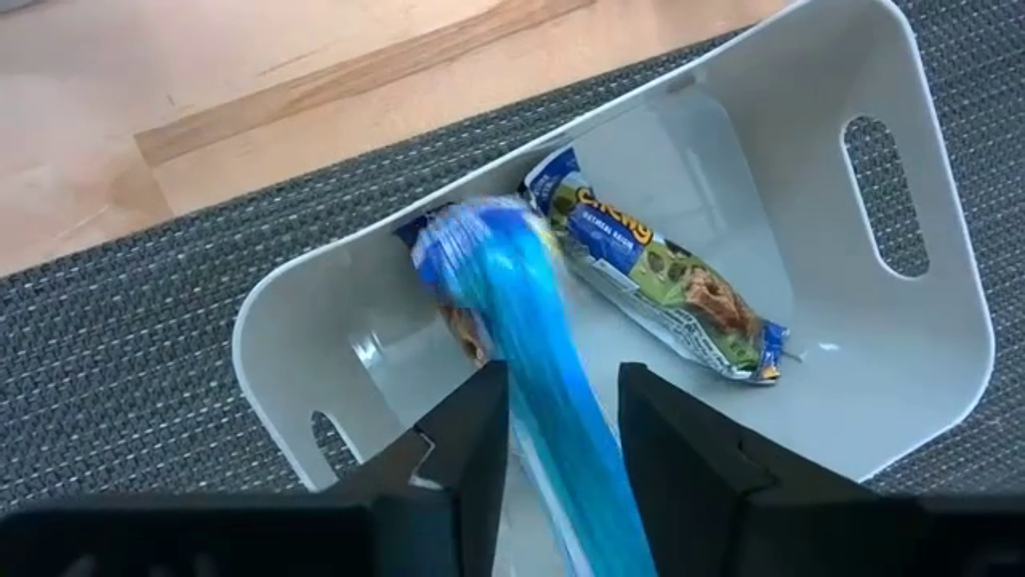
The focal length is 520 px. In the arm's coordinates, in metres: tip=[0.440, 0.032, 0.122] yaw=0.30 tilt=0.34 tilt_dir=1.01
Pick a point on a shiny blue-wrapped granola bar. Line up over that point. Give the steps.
Shiny blue-wrapped granola bar: at (526, 340)
Spot straight below the gripper: (533, 357)
Offset right in the image ≈ -0.002 m
Offset up in the image ≈ 0.005 m
Image right, in the arm's axes = (cos(yaw), sin(yaw)) = (cos(0.30), sin(0.30)) = (0.955, 0.296)
Image up, in the arm's axes = (-sin(yaw), cos(yaw)) = (-0.296, 0.955)
Move = offset right × image right + offset up × image up = -0.002 × (0.955, 0.296) + 0.005 × (-0.296, 0.955) = (-0.003, 0.004) m
Target = tip + move = (0.440, 0.032) + (-0.003, 0.004) = (0.437, 0.036) m
Length of the move = √((-0.003)² + 0.004²) = 0.005 m
Lined up to begin with (within 0.02 m)? 0.005 < 0.02, so yes
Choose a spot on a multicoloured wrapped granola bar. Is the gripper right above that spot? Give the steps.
Multicoloured wrapped granola bar: at (660, 282)
Spot straight below the gripper: (533, 357)
Offset right in the image ≈ 0.063 m
Offset up in the image ≈ 0.012 m
Image right, in the arm's axes = (cos(yaw), sin(yaw)) = (cos(0.30), sin(0.30)) = (0.955, 0.296)
Image up, in the arm's axes = (-sin(yaw), cos(yaw)) = (-0.296, 0.955)
Move = offset right × image right + offset up × image up = 0.063 × (0.955, 0.296) + 0.012 × (-0.296, 0.955) = (0.057, 0.030) m
Target = tip + move = (0.440, 0.032) + (0.057, 0.030) = (0.497, 0.062) m
Length of the move = √(0.057² + 0.030²) = 0.064 m
Lined up (within 0.02 m)? 0.064 ≥ 0.02, so no
